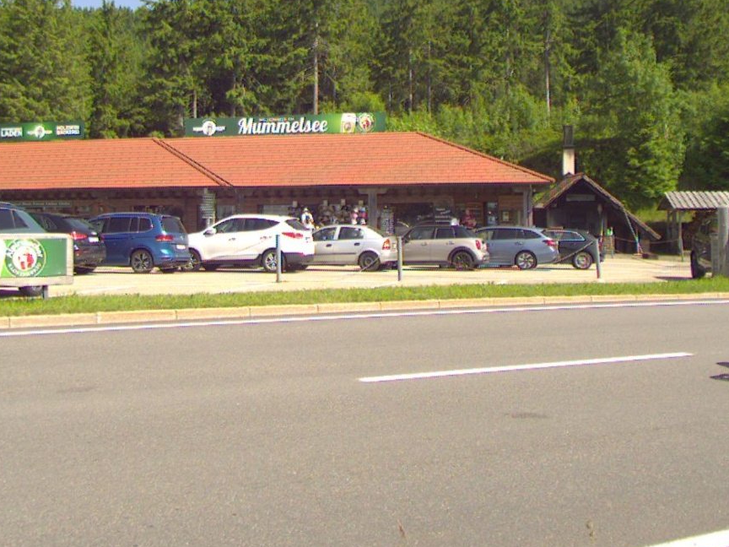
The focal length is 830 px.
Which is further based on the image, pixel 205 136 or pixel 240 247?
pixel 205 136

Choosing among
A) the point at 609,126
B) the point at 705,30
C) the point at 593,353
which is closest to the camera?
the point at 593,353

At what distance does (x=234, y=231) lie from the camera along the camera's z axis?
23.9 m

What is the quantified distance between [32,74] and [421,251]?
46.6 metres

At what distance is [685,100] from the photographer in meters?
45.2

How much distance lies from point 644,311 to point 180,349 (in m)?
7.17

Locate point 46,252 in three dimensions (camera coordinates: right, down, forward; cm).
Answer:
(-402, -24, 1012)

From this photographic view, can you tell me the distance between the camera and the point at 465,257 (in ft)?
89.0

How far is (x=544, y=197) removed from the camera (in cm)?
4081

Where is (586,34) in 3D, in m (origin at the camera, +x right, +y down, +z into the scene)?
(20.39, -21.37, 78.89)

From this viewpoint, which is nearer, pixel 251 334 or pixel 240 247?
pixel 251 334

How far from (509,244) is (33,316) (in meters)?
21.7

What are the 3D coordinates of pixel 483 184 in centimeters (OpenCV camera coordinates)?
(559, -413, 4086)

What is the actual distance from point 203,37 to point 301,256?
1881 inches

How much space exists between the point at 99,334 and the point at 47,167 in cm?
3606

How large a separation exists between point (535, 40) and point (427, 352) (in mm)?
73758

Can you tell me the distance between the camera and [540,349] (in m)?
8.91

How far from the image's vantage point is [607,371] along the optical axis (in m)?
7.90

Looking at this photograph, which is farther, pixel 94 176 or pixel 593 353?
pixel 94 176

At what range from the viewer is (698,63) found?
78.2 m

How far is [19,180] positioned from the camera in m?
40.2

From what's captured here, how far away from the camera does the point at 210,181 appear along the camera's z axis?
38459mm

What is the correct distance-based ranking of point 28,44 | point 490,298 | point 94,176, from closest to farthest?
point 490,298
point 94,176
point 28,44
